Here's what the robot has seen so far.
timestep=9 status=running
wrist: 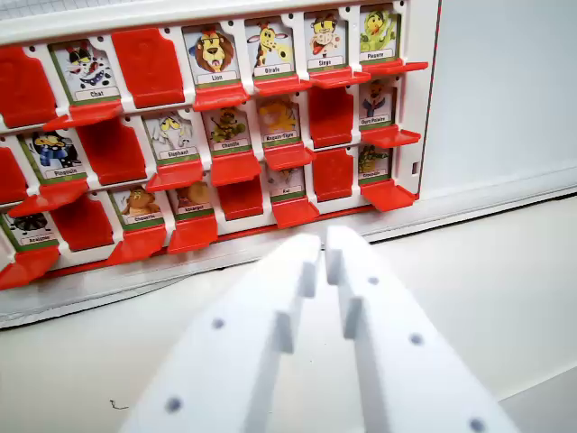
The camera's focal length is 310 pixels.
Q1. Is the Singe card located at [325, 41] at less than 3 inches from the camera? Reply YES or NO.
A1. NO

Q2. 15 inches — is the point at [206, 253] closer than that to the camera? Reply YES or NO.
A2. YES

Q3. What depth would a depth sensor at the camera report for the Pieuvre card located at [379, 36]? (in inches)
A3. 7.2

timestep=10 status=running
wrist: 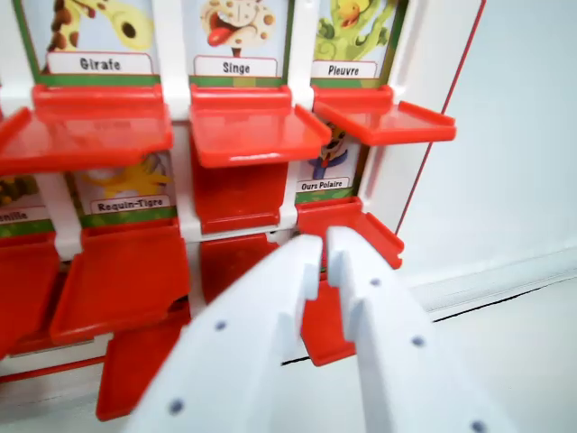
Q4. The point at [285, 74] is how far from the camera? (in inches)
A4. 3.3

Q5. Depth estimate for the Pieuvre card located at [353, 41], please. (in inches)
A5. 3.4

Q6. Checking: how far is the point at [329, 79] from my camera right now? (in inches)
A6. 3.6

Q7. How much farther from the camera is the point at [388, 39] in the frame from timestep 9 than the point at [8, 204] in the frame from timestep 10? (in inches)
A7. 4.0

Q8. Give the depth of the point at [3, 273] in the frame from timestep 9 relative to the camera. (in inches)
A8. 7.1

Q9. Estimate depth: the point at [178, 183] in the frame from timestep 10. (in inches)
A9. 3.5

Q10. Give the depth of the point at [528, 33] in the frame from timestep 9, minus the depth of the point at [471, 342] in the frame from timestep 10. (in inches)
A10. 1.3

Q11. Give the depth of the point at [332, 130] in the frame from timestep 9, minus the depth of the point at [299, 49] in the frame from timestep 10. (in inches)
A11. 4.5

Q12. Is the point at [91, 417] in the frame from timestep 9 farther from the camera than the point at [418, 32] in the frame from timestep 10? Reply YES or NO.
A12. YES

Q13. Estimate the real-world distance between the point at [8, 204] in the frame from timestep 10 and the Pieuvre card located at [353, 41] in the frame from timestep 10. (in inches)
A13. 4.0

